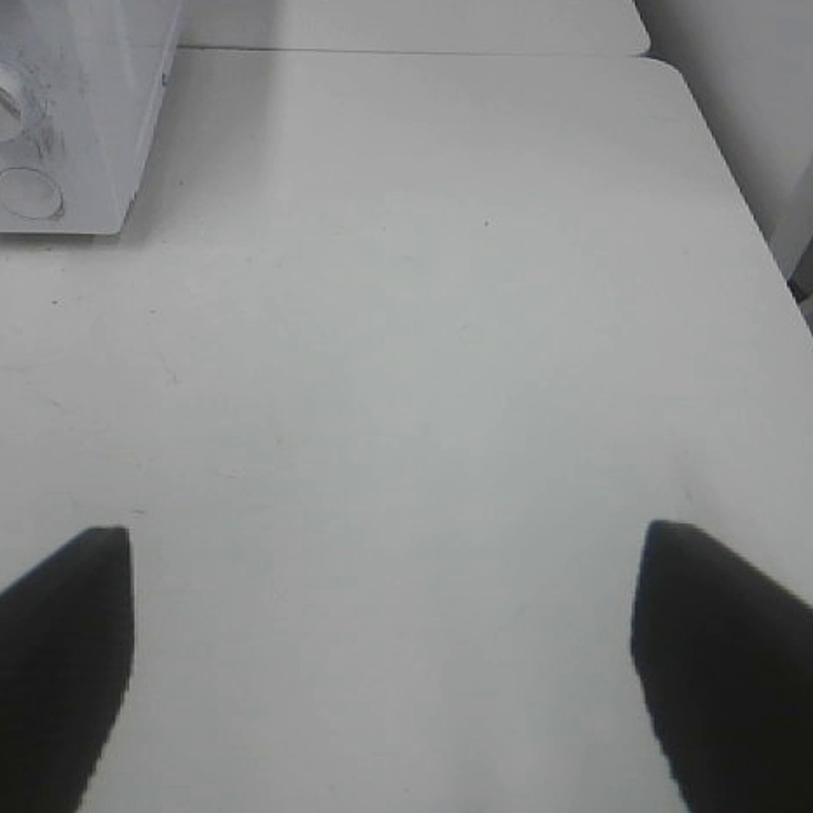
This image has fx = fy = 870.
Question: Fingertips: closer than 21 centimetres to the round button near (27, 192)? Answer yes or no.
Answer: no

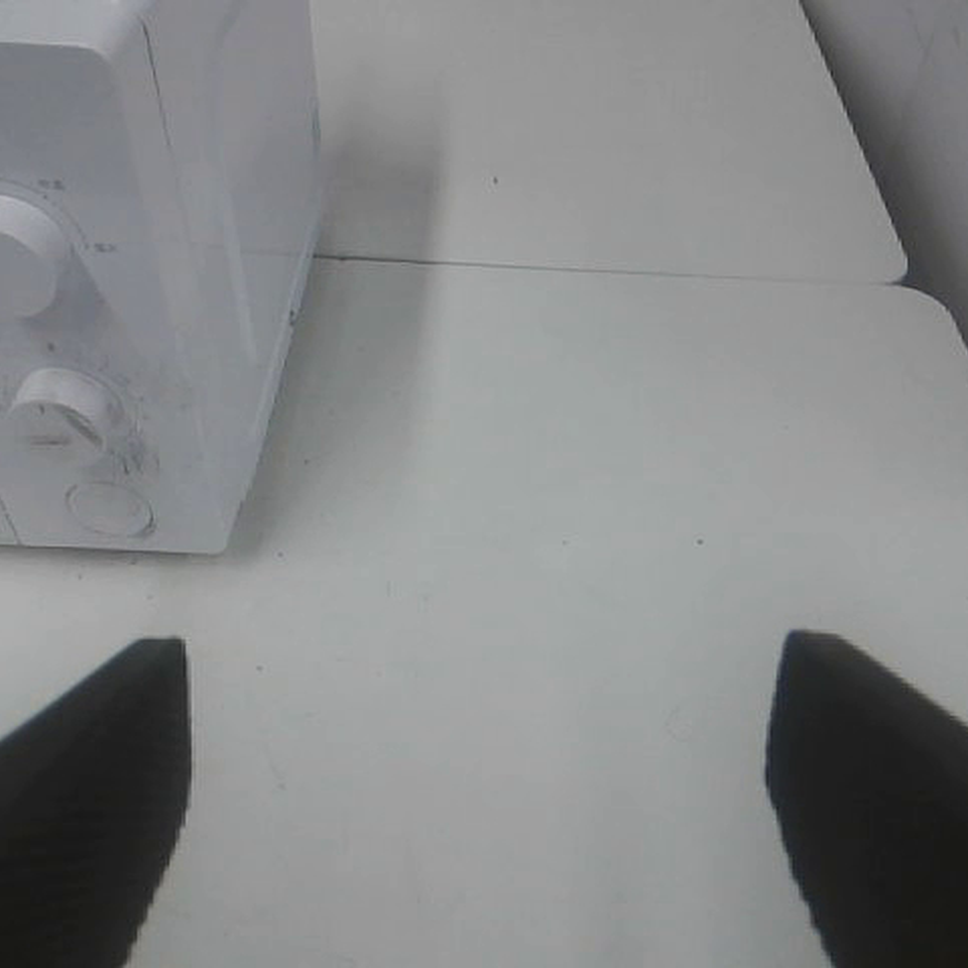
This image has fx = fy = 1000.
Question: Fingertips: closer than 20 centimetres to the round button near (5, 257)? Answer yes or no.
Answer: no

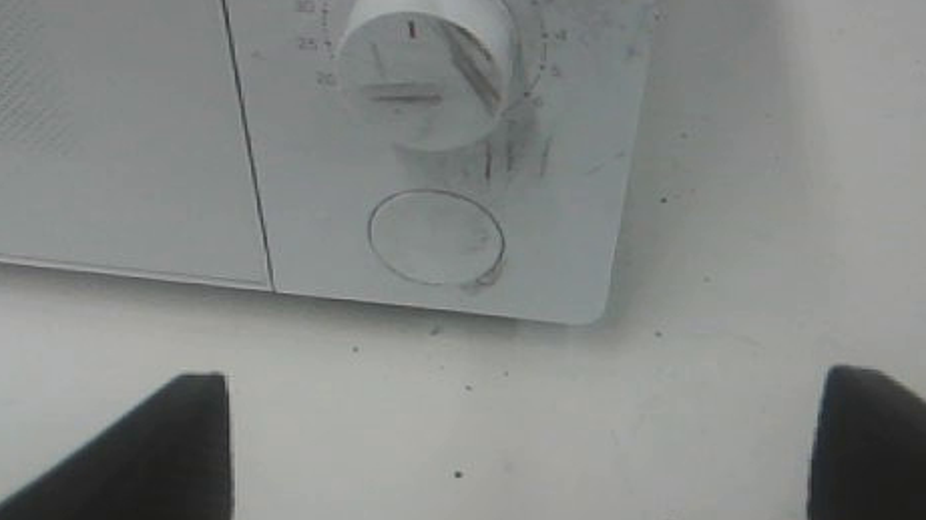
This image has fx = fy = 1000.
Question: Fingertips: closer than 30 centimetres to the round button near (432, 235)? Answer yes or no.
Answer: yes

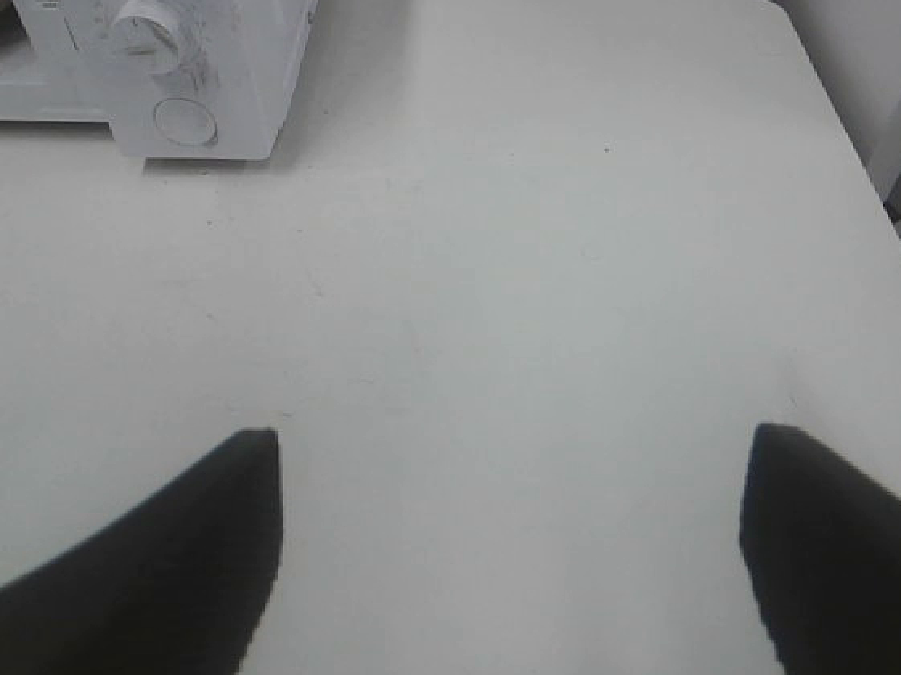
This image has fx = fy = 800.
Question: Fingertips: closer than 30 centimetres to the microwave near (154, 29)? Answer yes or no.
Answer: no

